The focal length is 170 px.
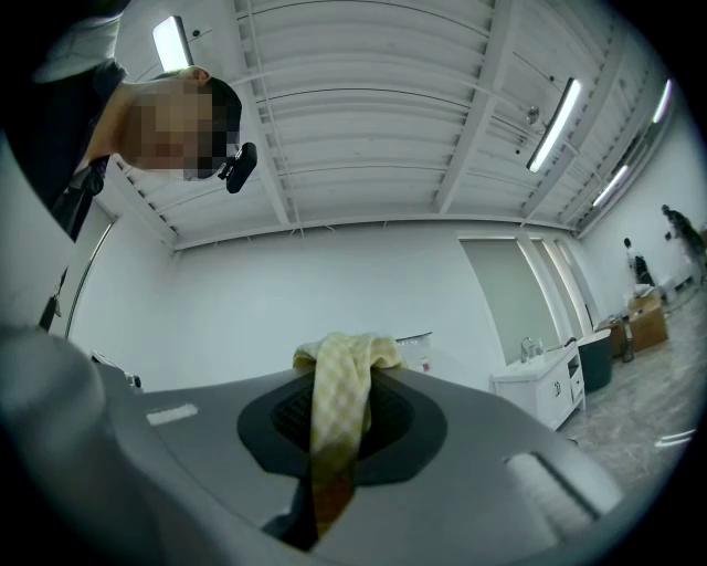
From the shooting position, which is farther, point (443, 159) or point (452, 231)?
point (452, 231)

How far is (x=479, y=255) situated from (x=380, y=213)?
1.44 meters

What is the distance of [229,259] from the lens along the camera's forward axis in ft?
6.07

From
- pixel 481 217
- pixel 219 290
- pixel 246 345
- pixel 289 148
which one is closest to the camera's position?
pixel 289 148

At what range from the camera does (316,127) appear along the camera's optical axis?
3.576ft

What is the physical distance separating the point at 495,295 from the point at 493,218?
1.20 metres

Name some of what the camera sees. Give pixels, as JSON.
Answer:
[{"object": "cloth", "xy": [337, 410]}]

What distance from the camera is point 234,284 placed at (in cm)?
167.6

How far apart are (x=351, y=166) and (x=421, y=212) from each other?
977 mm

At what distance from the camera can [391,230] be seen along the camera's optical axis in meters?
1.99

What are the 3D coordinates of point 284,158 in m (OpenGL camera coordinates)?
(-0.638, 1.133, -1.285)

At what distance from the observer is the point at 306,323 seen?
4.836 feet

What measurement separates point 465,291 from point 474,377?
0.86 m

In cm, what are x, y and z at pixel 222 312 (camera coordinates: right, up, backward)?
(-140.9, -34.3, -151.9)

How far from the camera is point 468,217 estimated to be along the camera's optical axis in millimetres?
1919

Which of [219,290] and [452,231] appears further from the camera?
[452,231]

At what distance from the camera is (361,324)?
4.783 ft

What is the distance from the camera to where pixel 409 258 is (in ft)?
5.87
